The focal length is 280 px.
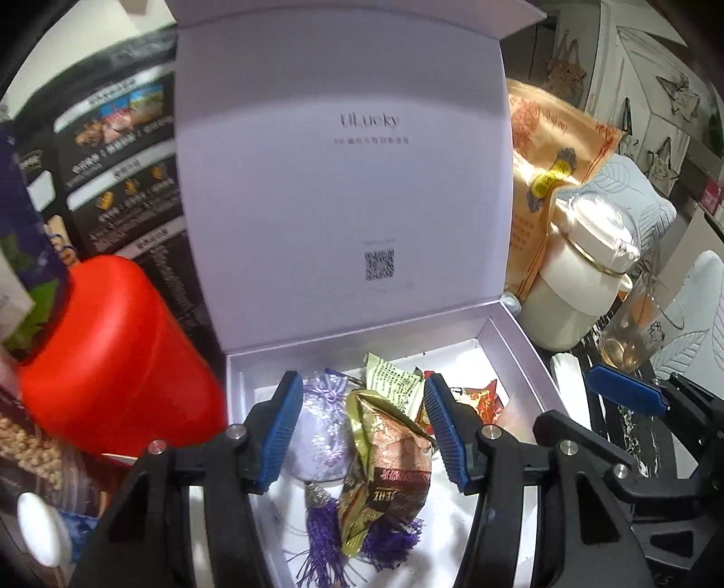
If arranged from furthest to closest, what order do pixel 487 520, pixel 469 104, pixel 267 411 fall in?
1. pixel 469 104
2. pixel 267 411
3. pixel 487 520

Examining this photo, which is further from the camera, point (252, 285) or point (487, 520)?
point (252, 285)

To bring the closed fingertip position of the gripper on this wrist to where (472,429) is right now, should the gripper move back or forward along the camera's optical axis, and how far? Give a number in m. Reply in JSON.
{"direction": "back", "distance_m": 0.053}

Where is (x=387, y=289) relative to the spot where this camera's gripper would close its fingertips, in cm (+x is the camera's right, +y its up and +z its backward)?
(1.8, 4.6, -5.1)

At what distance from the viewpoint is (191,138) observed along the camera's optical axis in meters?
0.110

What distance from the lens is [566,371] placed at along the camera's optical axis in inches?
8.26

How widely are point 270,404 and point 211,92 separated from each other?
16.0cm

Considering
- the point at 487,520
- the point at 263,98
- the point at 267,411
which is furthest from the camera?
the point at 263,98

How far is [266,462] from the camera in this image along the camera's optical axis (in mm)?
70

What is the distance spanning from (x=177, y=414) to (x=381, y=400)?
11.0 cm

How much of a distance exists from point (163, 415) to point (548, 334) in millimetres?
306

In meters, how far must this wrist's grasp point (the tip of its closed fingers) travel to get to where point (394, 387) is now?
0.070

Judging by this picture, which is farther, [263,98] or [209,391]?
[209,391]

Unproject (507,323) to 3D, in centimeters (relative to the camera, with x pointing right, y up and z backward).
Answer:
(12.3, -1.4, -20.9)

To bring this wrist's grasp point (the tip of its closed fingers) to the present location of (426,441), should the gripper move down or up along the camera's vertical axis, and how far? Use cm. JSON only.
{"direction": "down", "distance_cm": 4.3}

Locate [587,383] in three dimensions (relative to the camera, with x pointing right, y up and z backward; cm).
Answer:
(25.2, -8.6, -22.4)

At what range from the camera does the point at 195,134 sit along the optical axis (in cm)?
11.0

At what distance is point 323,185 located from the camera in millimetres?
142

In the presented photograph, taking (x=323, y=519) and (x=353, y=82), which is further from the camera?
(x=323, y=519)

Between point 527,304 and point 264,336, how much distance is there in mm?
237

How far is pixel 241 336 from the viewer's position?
16.8 centimetres

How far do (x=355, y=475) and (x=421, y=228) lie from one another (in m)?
0.154

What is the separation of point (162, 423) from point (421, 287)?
0.174 metres

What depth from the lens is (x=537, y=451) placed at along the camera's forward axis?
6.6 centimetres

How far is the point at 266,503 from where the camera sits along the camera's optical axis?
150mm

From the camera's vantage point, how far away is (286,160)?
0.430ft

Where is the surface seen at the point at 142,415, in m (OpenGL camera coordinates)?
(-0.090, -0.045, -0.082)
